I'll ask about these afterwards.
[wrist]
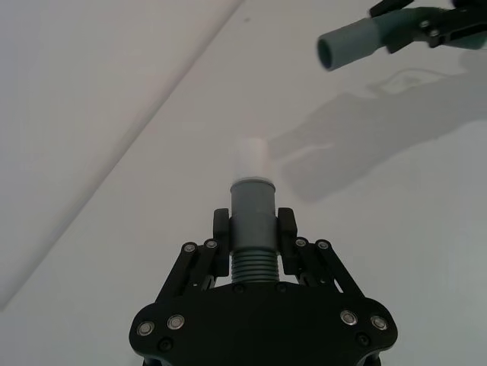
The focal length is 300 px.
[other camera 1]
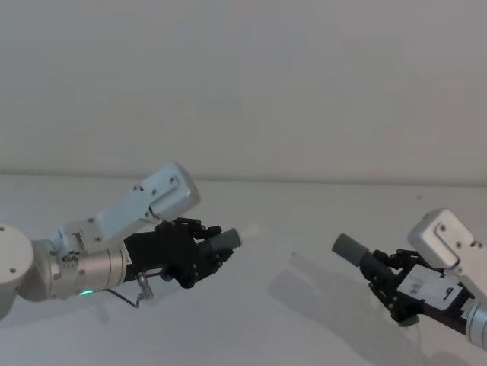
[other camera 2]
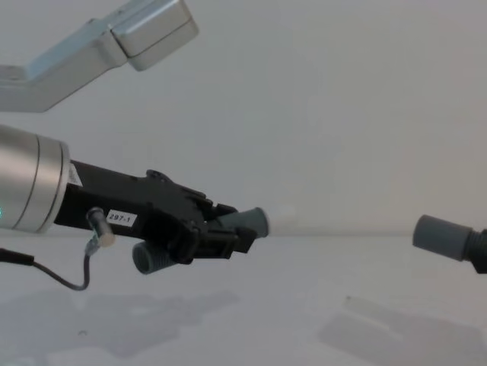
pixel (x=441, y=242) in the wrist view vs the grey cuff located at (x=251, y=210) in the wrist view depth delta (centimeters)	7.4
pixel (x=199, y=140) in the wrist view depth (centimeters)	35.2
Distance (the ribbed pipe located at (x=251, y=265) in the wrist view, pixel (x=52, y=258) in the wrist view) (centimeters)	27.7
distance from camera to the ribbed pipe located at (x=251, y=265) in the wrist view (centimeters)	14.8
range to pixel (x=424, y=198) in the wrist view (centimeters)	25.9
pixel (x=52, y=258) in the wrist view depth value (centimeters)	32.1
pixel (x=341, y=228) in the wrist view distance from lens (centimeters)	25.5
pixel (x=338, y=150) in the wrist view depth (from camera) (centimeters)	30.7
